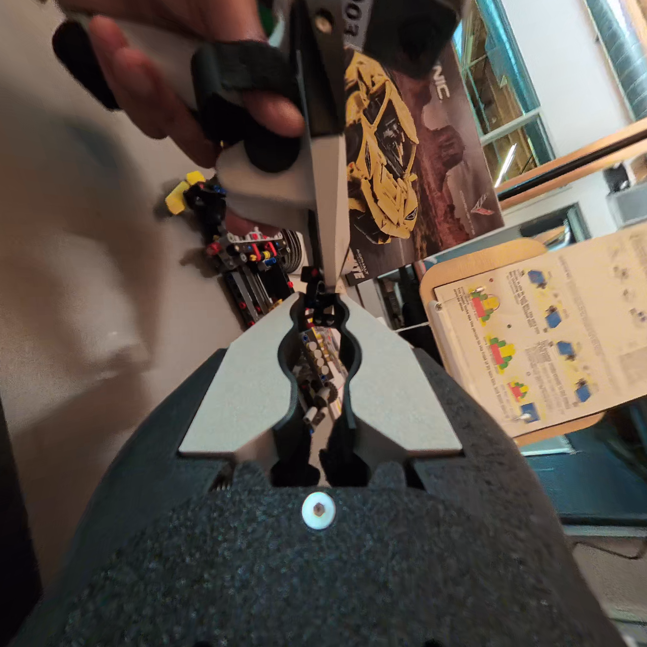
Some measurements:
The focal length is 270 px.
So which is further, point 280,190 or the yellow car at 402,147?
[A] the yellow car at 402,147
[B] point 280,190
[A] the yellow car at 402,147
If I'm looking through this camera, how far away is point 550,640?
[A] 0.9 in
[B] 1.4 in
[B] 1.4 in
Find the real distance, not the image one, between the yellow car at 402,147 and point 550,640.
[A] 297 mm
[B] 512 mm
[B] 512 mm
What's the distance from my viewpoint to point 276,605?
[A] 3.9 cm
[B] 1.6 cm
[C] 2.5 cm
[A] 3.9 cm
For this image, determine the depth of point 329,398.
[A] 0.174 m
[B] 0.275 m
[B] 0.275 m
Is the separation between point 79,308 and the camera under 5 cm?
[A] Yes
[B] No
[B] No
